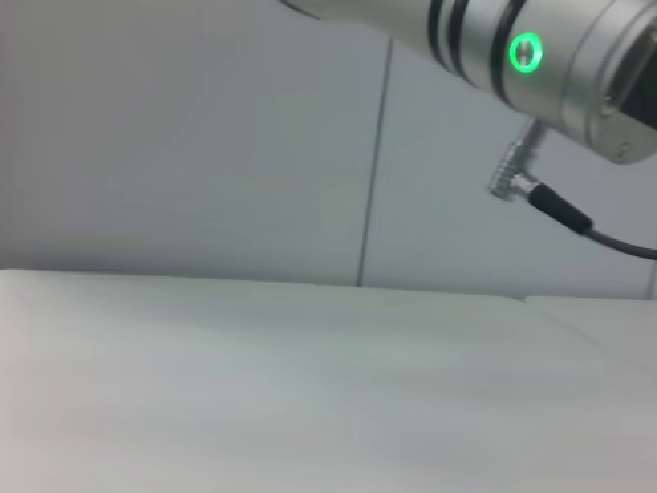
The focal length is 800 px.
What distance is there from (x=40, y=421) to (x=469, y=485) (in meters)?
0.264

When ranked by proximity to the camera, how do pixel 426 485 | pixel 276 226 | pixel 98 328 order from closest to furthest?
pixel 426 485, pixel 98 328, pixel 276 226

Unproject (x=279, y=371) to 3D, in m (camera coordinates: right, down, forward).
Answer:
(-0.038, 0.098, 0.629)

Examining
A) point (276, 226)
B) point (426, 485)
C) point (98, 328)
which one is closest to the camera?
point (426, 485)

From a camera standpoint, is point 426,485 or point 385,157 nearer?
point 426,485

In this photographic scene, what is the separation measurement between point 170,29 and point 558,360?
48.6 centimetres

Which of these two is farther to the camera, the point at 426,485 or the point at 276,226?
the point at 276,226

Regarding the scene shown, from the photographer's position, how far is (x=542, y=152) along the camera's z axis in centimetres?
91.3

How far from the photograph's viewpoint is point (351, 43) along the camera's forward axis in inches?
32.62

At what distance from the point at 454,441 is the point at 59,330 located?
329mm

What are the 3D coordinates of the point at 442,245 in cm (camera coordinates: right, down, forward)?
(13.1, -0.2, 92.2)

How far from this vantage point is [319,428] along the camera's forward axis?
53.8cm

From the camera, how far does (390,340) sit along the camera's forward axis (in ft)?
2.425

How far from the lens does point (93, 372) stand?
0.579 meters

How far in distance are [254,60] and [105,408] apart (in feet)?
1.372

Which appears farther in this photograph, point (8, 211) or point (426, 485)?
point (8, 211)

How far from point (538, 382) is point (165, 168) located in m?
0.422

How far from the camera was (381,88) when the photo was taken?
33.49 inches

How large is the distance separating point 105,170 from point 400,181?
314mm

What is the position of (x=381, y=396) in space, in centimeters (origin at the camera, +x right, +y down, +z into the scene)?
(4.0, 11.3, 60.4)

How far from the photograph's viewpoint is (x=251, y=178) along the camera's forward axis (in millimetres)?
851

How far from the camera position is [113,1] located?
768mm

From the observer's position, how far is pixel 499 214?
0.926 m
